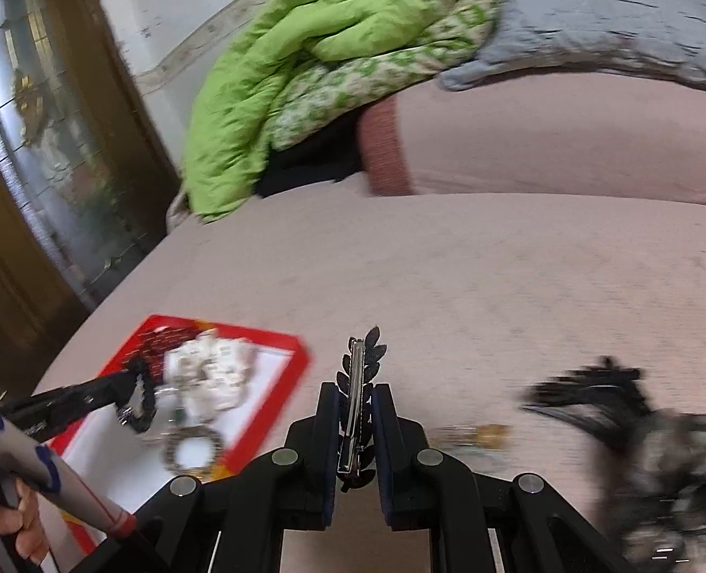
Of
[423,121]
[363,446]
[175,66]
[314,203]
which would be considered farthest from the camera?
[175,66]

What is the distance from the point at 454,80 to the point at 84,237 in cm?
112.3

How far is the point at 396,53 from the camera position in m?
0.45

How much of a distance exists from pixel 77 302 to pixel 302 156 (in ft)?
2.86

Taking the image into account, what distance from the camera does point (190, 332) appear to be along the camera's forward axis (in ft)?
1.08

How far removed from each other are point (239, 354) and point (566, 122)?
0.52 meters

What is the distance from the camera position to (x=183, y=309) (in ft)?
1.44

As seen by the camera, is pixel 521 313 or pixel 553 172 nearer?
pixel 521 313

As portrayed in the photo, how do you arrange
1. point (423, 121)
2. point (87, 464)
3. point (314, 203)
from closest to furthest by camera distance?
point (87, 464) < point (423, 121) < point (314, 203)

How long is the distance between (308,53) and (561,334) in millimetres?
680

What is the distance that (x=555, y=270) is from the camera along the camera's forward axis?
0.923 ft

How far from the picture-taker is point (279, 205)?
610 mm

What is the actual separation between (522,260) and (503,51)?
1.063 feet

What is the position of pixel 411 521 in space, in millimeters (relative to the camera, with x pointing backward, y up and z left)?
(-62, -54, -14)

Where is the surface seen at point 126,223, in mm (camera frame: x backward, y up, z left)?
(-956, 239, 801)

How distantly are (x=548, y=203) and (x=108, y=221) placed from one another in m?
1.22

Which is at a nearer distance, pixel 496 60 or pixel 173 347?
pixel 173 347

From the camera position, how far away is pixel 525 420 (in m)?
0.18

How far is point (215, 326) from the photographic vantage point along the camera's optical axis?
0.33 metres

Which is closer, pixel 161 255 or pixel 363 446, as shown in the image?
pixel 363 446

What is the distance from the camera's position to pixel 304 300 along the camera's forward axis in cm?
36.3

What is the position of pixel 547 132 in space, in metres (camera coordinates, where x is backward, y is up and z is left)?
(-0.385, 0.231, -0.284)

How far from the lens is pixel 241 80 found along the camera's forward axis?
585 millimetres
